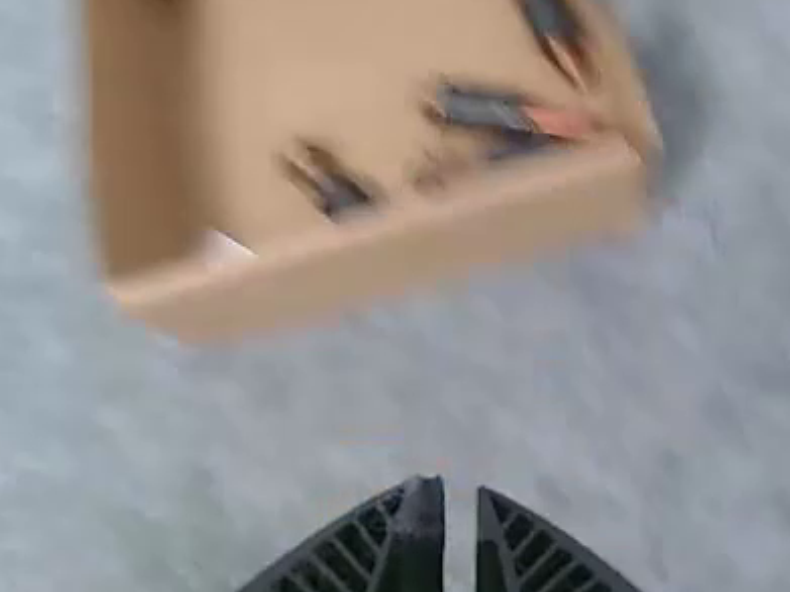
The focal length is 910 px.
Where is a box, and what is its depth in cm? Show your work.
Position in the image: (382, 247)
Edge pixels: (88, 110), (643, 87)
Size in pixels = √((643 − 88)² + (110 − 87)²) = 555 px
Physical size ≈ 20.8 cm
Depth = focal length × physical size ÷ size in pixels = 910 × 20.8 ÷ 555 = 34.1 cm
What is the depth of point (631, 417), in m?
0.34
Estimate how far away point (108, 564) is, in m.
0.36
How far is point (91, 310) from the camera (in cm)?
38.8
